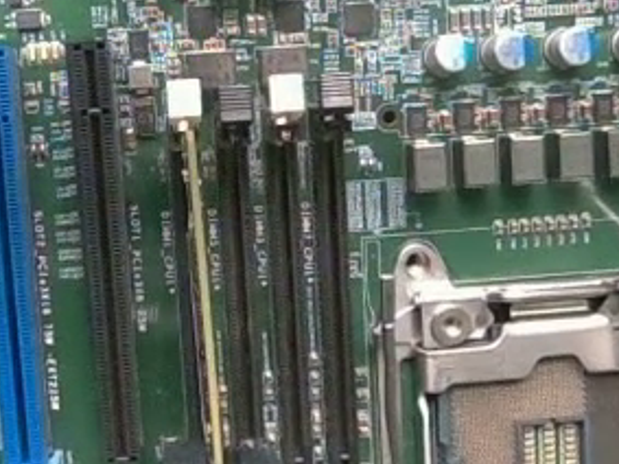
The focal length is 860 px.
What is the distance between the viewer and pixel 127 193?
183mm

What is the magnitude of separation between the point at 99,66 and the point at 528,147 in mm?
91

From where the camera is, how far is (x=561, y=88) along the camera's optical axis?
0.641 ft

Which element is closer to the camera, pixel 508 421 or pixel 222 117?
pixel 222 117

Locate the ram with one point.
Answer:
[208, 325]

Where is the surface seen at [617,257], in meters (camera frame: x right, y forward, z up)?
(0.067, 0.203, -0.005)

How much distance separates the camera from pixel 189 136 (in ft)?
0.56

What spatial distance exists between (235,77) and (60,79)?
1.47 inches

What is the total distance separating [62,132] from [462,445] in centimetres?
11.2

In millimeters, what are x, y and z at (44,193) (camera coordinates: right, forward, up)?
(-57, 180, 8)

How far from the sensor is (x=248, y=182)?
184 millimetres

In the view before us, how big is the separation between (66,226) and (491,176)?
9.1 centimetres

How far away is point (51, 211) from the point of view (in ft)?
0.59

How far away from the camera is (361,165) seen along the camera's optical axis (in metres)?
0.19

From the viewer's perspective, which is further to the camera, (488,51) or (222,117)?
(488,51)

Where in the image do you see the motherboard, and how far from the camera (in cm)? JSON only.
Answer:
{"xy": [523, 14], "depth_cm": 19.2}

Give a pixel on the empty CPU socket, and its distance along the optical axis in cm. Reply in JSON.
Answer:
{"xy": [563, 430], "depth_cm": 20.5}

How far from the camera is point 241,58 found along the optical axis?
18.2 cm

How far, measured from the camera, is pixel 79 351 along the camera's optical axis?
186mm
